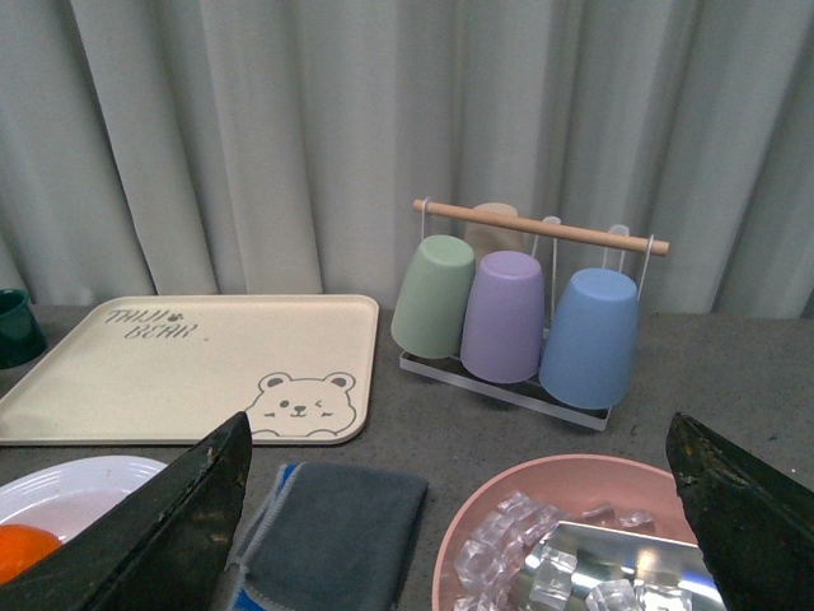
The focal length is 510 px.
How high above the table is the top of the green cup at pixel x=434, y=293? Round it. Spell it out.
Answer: sixteen centimetres
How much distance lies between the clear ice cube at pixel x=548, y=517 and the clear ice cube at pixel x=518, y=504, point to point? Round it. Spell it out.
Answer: two centimetres
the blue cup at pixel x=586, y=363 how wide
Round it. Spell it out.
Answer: seven centimetres
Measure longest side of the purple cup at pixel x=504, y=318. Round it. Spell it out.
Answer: twelve centimetres
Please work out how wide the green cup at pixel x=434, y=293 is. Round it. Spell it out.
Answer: seven centimetres
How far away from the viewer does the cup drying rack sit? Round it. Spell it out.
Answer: fifty-one centimetres
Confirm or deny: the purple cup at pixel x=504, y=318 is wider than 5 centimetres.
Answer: yes
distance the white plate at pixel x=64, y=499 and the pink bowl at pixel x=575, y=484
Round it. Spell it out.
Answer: thirty-nine centimetres
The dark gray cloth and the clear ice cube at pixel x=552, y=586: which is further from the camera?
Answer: the dark gray cloth
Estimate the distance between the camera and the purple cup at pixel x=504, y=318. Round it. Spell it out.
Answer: forty-four centimetres
